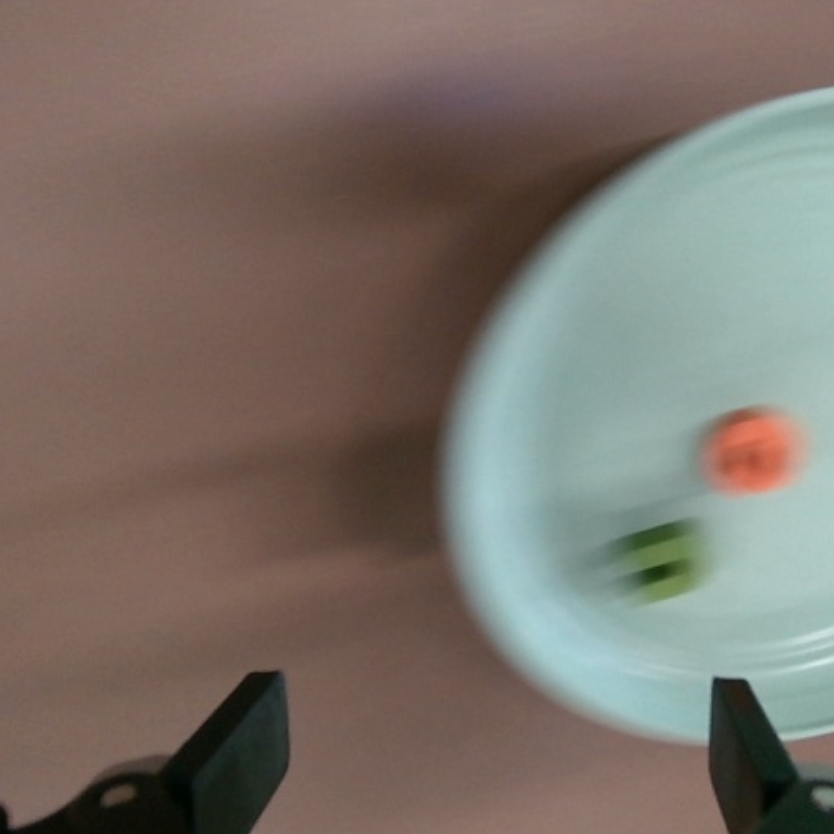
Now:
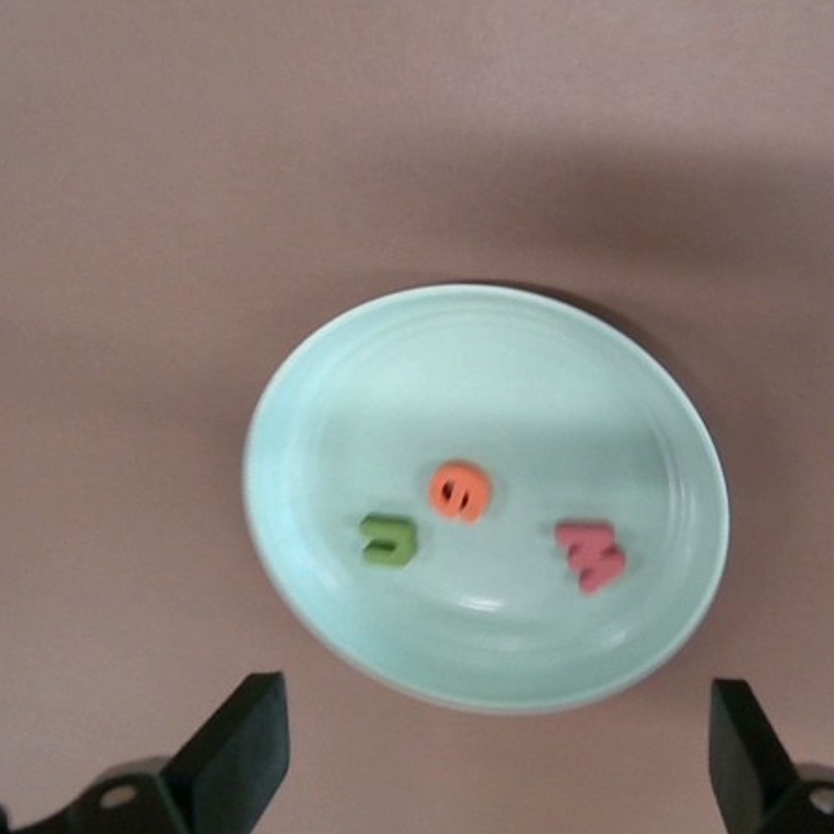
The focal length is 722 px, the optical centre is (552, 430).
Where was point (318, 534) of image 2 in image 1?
[571, 590]
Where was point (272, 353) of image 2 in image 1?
[425, 366]
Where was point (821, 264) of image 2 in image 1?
out of view
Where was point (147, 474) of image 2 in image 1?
[295, 609]
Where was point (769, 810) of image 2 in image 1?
on the gripper
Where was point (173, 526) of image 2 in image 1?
[352, 662]
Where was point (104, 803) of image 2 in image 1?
on the gripper
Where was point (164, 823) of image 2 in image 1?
on the gripper
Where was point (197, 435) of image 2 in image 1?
[350, 527]
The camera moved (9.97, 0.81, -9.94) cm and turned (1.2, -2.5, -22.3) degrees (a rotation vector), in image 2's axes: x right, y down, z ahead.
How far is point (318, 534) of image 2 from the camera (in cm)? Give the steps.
In image 1: (571, 590)
Lens distortion: small
With the camera's turn undone = (571, 590) rotated by (-1.2, 2.5, 22.3) degrees = (537, 607)
Parallax in x = 537 − 318 = 219 px
Pixels from centre = 537 − 552 = -15 px
Depth = (focal length × move right − pixels from centre × move ahead) / parallax = (722 × 9.97 − (-15) × (-9.94)) / 219 = (7198.34 − 149.1) / 219 = 7049.24 / 219 = 32.2 cm
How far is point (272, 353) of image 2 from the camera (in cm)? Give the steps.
In image 1: (425, 366)
Lens distortion: small
With the camera's turn undone = (425, 366) rotated by (-1.2, 2.5, 22.3) degrees = (487, 344)
Parallax in x = 487 − 272 = 215 px
Pixels from centre = 487 − 552 = -65 px
Depth = (focal length × move right − pixels from centre × move ahead) / parallax = (722 × 9.97 − (-65) × (-9.94)) / 215 = (7198.34 − 646.1) / 215 = 6552.24 / 215 = 30.5 cm
